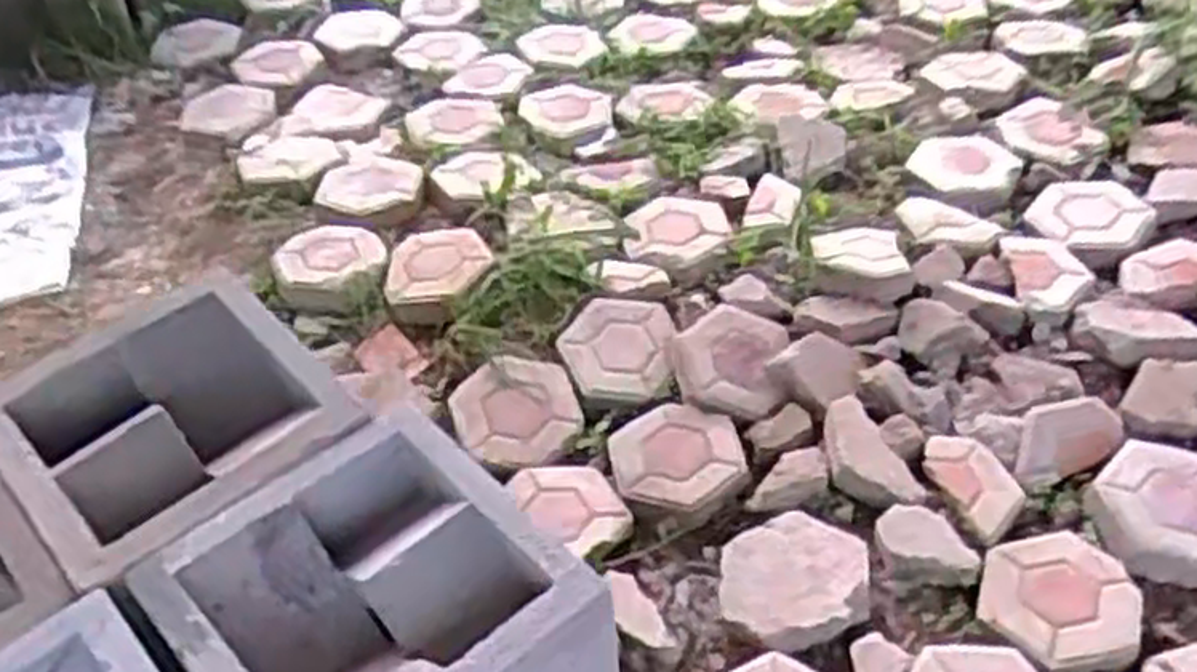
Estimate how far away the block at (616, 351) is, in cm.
198.2
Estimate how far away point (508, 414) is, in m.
1.863
